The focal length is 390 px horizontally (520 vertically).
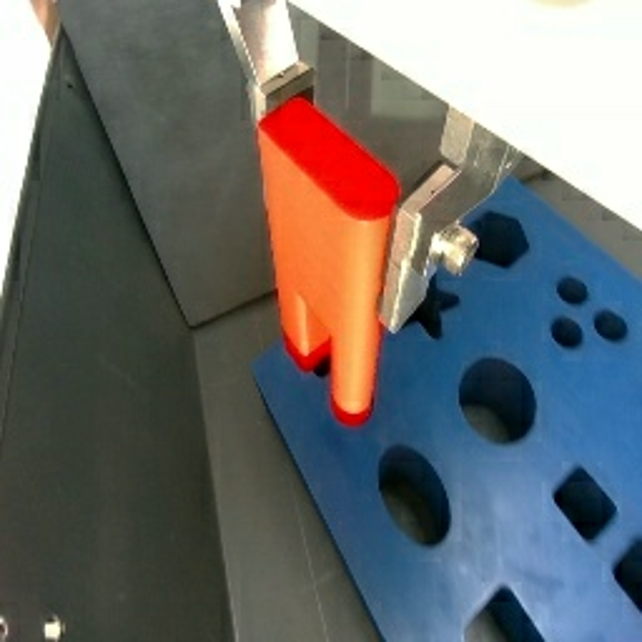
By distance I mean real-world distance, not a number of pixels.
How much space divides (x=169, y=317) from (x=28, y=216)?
11.9cm

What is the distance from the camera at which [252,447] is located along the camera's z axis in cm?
28.7

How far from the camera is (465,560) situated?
0.633 feet

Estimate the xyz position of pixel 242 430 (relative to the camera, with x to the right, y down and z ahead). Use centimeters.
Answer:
(-5.3, 6.0, 29.4)

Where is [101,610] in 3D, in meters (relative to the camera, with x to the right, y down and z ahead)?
(-0.090, 0.091, 0.165)

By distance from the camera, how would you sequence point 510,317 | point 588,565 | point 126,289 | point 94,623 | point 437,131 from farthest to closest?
1. point 437,131
2. point 126,289
3. point 510,317
4. point 588,565
5. point 94,623

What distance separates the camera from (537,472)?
8.14 inches

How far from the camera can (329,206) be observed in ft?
0.366

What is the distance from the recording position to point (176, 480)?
245mm

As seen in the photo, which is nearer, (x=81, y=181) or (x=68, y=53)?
(x=81, y=181)

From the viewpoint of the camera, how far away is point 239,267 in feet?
1.100

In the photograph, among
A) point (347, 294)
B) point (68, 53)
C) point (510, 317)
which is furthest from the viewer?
point (68, 53)

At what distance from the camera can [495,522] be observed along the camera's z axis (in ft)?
0.652

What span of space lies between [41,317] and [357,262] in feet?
0.546

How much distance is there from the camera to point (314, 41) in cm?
31.6

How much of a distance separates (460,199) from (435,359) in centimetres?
15.3

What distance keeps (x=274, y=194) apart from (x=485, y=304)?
17.7 cm

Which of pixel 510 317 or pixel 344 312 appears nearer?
pixel 344 312

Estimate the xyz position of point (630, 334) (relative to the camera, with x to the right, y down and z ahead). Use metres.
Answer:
(0.191, 0.005, 0.234)

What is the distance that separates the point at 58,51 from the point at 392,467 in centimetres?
32.1

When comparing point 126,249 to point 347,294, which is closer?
point 347,294

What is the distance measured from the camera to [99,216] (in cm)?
26.9

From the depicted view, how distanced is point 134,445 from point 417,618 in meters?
0.164
